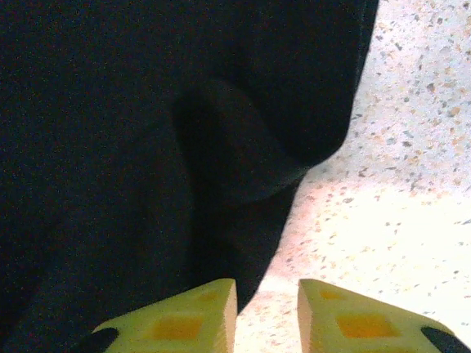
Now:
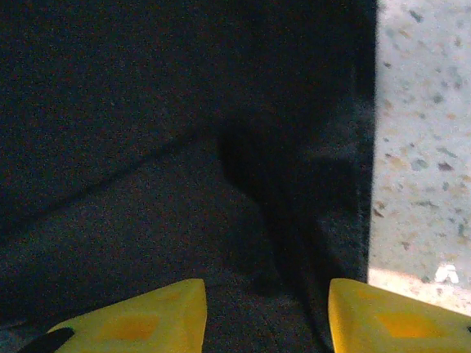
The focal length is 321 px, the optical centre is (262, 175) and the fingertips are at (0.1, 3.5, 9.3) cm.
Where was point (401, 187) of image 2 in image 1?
[378, 156]
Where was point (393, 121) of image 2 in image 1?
[378, 111]
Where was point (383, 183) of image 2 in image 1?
[367, 152]
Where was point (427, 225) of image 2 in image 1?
[392, 183]
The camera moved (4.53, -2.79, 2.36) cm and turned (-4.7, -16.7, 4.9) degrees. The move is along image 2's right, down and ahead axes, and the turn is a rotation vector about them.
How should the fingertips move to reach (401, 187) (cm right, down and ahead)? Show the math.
Match in image 1: (378, 156)
Lens distortion: small
With the camera's turn undone = (378, 156) rotated by (4.7, 16.7, -4.9) degrees = (498, 107)
Shift in x = 498 - 401 = 97 px
Pixels from centre = 498 - 262 = 236 px
Depth = (focal length * move right - pixels from centre * move ahead) / shift = (321 * 4.53 - 236 * 2.36) / 97 = (1454.13 - 556.96) / 97 = 897.17 / 97 = 9.2 cm
Right of the camera = (x - centre x) * depth / focal length = (401 - 262) * 9.2 / 321 = 4.0 cm
Down from the camera = (y - centre y) * depth / focal length = (187 - 175) * 9.2 / 321 = 0.3 cm
From the fingertips = (right, down, depth) - fingertips = (4.0, 0.3, 9.2) - (0.1, 3.5, 9.3) = (3.9, -3.2, -0.1) cm
If I closed now, would that point be between the fingertips? no
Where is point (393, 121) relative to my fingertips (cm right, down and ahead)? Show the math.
Match in image 1: (378, 111)
Lens distortion: small
With the camera's turn undone = (378, 111) rotated by (4.7, 16.7, -4.9) degrees = (496, 53)
Shift in x = 496 - 393 = 103 px
Pixels from centre = 496 - 262 = 234 px
Depth = (focal length * move right - pixels from centre * move ahead) / shift = (321 * 4.53 - 234 * 2.36) / 103 = (1454.13 - 552.24) / 103 = 901.89 / 103 = 8.8 cm
Right of the camera = (x - centre x) * depth / focal length = (393 - 262) * 8.8 / 321 = 3.6 cm
Down from the camera = (y - centre y) * depth / focal length = (121 - 175) * 8.8 / 321 = -1.5 cm
From the fingertips = (right, down, depth) - fingertips = (3.6, -1.5, 8.8) - (0.1, 3.5, 9.3) = (3.5, -5.0, -0.5) cm
If I closed now, would that point be between the fingertips? no
